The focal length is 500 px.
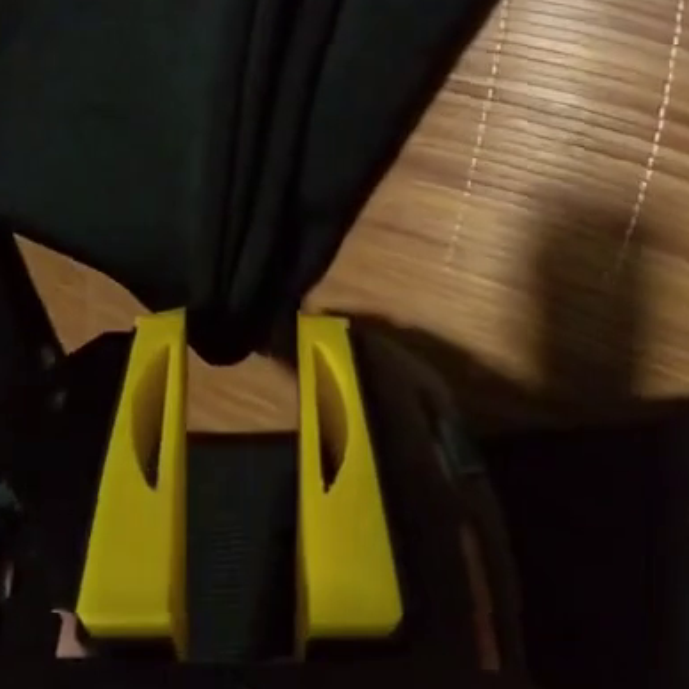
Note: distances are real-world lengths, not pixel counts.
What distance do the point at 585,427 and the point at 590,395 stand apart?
1.3 cm

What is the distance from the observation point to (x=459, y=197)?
17.0 cm

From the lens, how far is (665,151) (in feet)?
0.448

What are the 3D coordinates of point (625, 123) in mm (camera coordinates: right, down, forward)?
(92, -68, 139)

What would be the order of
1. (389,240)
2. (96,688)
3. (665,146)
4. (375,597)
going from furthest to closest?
(389,240) > (665,146) > (375,597) > (96,688)

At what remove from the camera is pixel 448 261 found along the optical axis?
7.06 inches

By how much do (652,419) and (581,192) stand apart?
8.4 cm

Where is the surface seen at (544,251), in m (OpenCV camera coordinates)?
(0.069, -0.031, 0.164)

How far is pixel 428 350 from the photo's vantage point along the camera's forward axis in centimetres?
19.4

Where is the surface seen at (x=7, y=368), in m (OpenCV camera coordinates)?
(-0.228, 0.017, 0.289)

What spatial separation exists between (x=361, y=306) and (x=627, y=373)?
0.104 metres

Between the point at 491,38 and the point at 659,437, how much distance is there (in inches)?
5.77

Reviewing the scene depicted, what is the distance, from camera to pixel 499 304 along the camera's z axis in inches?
6.95

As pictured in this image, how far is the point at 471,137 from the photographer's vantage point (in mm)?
161

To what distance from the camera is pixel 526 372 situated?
0.181 metres

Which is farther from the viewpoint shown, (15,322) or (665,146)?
(15,322)

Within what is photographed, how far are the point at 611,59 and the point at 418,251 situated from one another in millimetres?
95

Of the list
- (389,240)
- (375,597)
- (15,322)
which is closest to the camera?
(375,597)

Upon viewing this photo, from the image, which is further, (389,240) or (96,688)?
(389,240)

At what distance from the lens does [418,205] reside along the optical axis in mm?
177

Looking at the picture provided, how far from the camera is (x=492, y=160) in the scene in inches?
6.33

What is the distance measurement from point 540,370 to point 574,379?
0.042 feet
